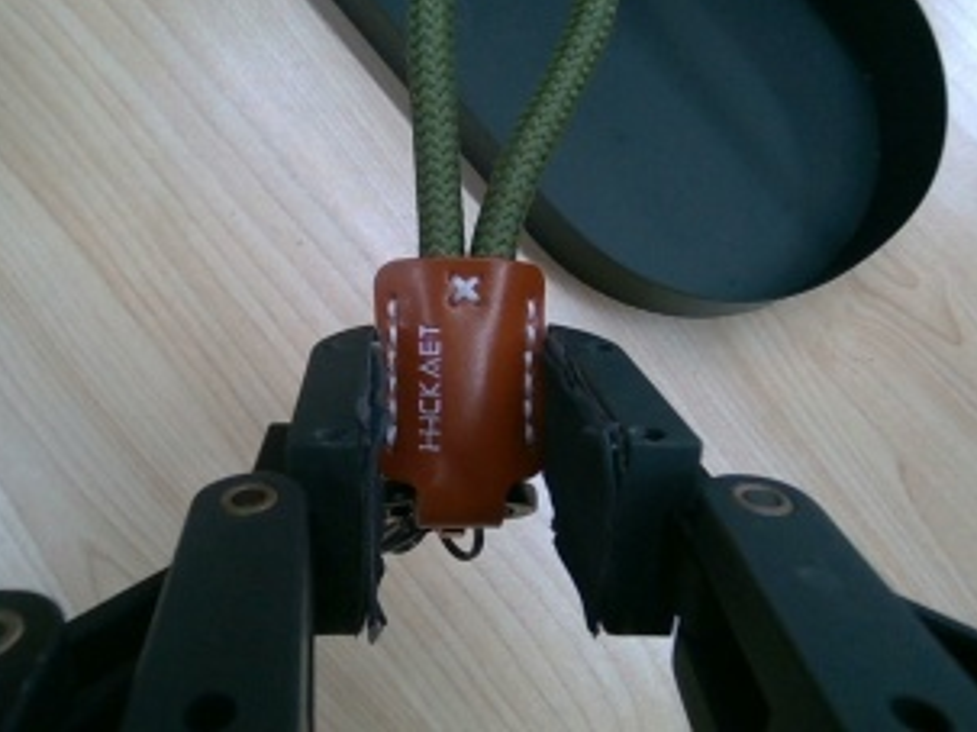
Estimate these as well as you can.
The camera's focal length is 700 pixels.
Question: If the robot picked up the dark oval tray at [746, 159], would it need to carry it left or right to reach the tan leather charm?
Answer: Left.

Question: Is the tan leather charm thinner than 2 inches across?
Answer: Yes.

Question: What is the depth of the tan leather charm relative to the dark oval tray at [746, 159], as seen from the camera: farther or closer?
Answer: Closer.

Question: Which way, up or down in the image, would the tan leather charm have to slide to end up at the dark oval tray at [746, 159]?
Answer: Up.

